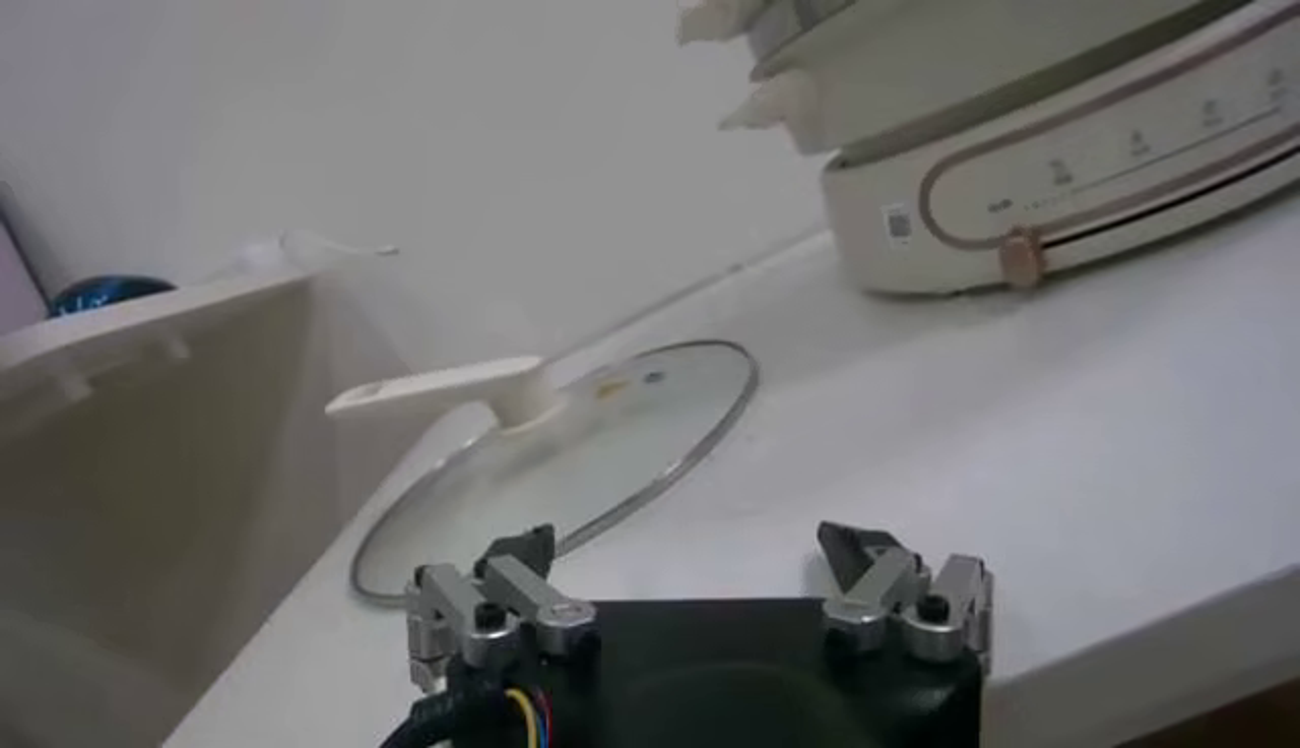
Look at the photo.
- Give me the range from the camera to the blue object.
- about 20.6 inches
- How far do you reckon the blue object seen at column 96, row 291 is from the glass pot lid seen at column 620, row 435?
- about 17.6 inches
